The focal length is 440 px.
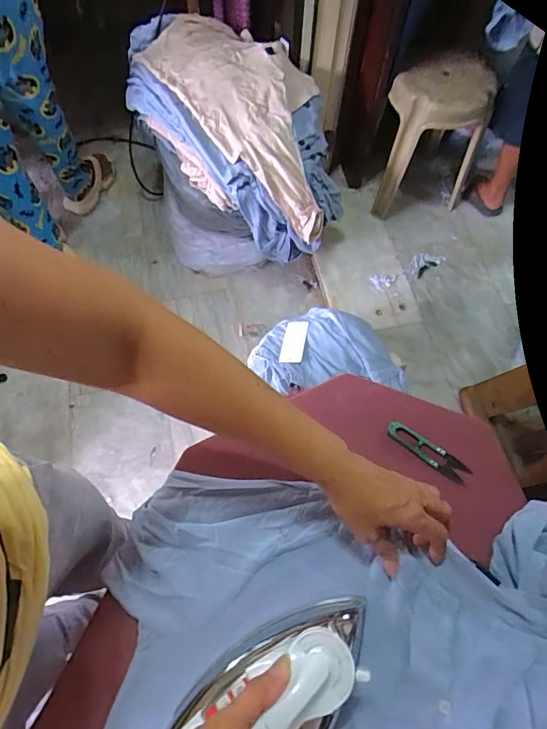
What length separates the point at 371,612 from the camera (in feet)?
1.435

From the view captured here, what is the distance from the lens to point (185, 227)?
4.642 feet

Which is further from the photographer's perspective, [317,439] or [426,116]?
[426,116]

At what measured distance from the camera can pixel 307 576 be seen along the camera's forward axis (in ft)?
1.498

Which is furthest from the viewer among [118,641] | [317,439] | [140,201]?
[140,201]

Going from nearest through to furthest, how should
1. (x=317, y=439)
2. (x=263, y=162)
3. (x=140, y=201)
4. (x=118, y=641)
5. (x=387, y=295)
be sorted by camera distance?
(x=317, y=439)
(x=118, y=641)
(x=263, y=162)
(x=387, y=295)
(x=140, y=201)

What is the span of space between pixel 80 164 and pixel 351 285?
1.026 metres

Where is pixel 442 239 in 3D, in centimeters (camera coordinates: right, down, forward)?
(64.2, -47.6, 166.1)

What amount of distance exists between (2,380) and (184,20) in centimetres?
124.8

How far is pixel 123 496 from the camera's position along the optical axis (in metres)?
1.315

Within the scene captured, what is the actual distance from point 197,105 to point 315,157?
361 mm

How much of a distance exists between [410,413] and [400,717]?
294mm

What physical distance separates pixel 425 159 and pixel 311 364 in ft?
4.301

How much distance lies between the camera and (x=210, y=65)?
1231 mm

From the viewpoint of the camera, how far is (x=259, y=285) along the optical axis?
5.143ft

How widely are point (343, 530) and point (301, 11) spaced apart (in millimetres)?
1349

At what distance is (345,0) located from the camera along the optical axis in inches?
46.99

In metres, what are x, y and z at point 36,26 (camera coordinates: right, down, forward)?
(-0.553, -0.789, 1.022)

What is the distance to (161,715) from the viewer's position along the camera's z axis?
1.357 ft

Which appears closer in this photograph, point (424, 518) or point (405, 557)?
point (424, 518)

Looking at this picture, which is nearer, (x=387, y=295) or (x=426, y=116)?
(x=426, y=116)

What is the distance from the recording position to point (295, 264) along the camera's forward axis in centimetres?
161.9

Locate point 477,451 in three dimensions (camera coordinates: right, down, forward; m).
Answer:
(0.232, 0.099, 0.497)
